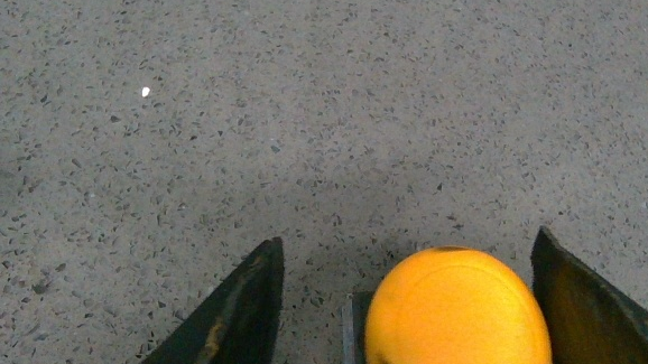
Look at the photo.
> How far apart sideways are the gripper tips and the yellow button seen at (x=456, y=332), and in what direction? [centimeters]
right by 0.9cm
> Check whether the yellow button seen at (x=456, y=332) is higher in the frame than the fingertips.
no
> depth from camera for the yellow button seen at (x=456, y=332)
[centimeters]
8.1cm
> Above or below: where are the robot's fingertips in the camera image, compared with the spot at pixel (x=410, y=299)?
above
